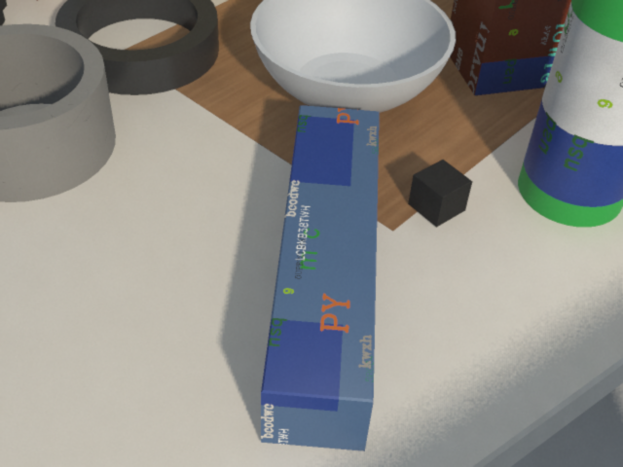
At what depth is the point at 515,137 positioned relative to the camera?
484 mm

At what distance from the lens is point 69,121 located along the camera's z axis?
1.343 ft

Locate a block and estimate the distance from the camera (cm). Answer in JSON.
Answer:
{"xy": [439, 193], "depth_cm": 41.3}

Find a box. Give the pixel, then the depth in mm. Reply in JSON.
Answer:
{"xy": [325, 287], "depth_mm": 344}

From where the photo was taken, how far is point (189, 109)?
48.9 centimetres

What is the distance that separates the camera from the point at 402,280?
40.0 cm

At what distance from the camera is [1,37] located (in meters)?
0.451

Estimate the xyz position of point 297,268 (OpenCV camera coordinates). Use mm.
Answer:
(-6, 15, 351)

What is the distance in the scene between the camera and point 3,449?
1.073ft

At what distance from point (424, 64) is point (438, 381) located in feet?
0.727

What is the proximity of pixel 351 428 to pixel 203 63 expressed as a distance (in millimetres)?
277

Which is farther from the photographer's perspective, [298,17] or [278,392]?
[298,17]

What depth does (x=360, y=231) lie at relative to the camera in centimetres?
36.9

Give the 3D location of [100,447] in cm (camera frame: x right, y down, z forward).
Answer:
(-8.6, 8.7, 33.0)

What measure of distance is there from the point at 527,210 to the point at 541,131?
4.7 centimetres

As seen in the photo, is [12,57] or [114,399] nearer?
[114,399]

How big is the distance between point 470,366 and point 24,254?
0.222 m

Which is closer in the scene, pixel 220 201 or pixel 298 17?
pixel 220 201

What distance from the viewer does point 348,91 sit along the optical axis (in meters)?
0.442
